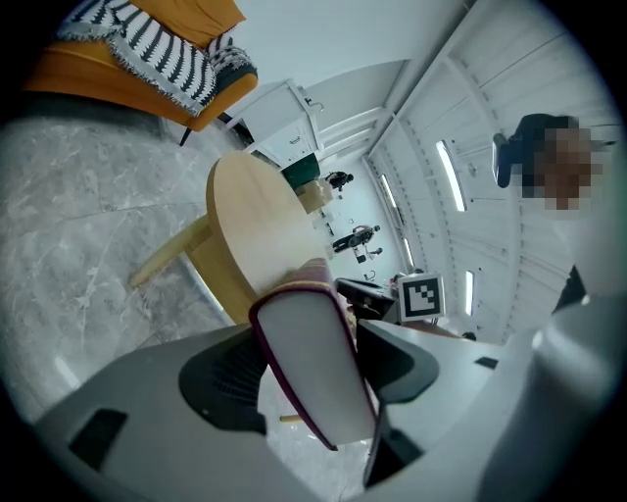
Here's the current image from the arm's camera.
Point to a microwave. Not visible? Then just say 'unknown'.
unknown
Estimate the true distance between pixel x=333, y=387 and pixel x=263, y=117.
181.1cm.
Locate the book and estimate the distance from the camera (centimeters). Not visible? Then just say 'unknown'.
x=310, y=354, 6.8cm
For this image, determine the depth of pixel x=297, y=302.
7.2cm.
